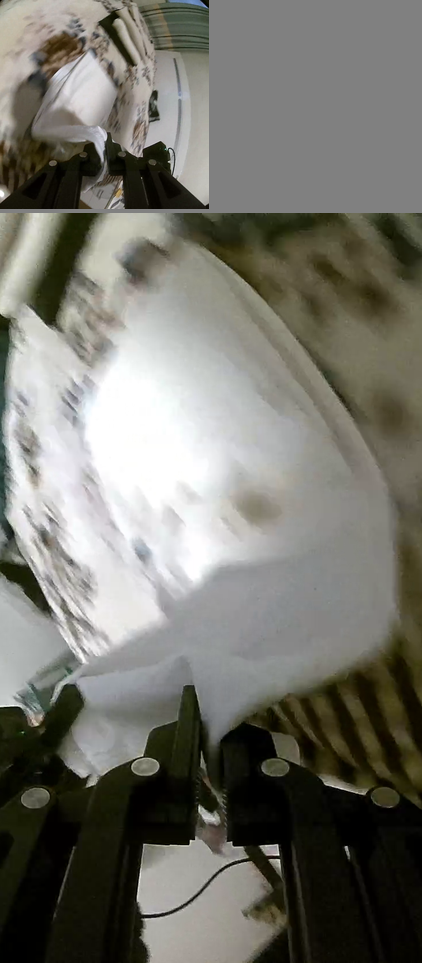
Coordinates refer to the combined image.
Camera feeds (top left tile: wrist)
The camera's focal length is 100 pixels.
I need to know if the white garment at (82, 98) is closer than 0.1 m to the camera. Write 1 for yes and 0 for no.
0
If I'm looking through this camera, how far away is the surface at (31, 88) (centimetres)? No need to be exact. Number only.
16
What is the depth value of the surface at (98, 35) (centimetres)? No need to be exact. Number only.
32
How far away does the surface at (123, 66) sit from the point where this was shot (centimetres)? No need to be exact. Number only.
46
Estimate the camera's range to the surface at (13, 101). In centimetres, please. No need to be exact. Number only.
13
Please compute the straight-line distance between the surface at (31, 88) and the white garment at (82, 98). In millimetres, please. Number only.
140
